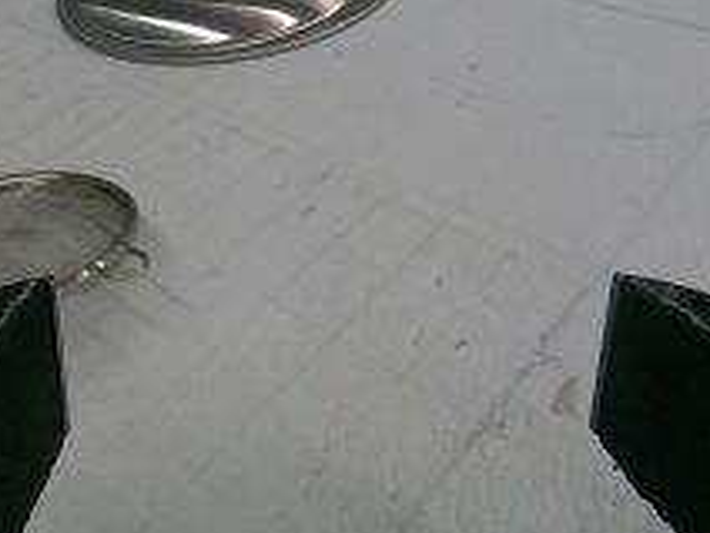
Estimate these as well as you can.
**i need the depth for the point at (517, 102)
Report lengths in millimetres. Just the number.**
237

**i need the depth for the strainer at (1, 243)
Report lengths in millimetres. Just the number.**
194

**i need the depth for the point at (189, 481)
Report lengths in millimetres. Just the number.**
144

**i need the depth for the point at (115, 51)
Report lengths in millimetres. Just the number.**
267

**i need the depth for the point at (617, 45)
Report lengths in millimetres. Just the number.**
258

**i need the depth for the point at (453, 88)
Report lengths in millimetres. Just the number.**
243

**Length of the straight line joining the point at (303, 105) and the strainer at (1, 243) in millimetres? Just the number.**
104

**Quick one: depth of the point at (303, 105) in millimetres? Just the number.**
239

